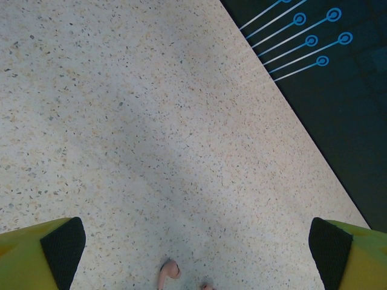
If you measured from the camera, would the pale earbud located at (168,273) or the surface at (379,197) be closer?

the pale earbud located at (168,273)

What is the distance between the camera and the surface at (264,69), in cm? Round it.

~41 cm

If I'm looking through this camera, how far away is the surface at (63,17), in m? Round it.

~0.24 m

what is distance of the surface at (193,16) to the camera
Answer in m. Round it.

~0.33 m

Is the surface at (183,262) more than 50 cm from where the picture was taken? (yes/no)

no

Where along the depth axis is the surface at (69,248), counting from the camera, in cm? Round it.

~8 cm

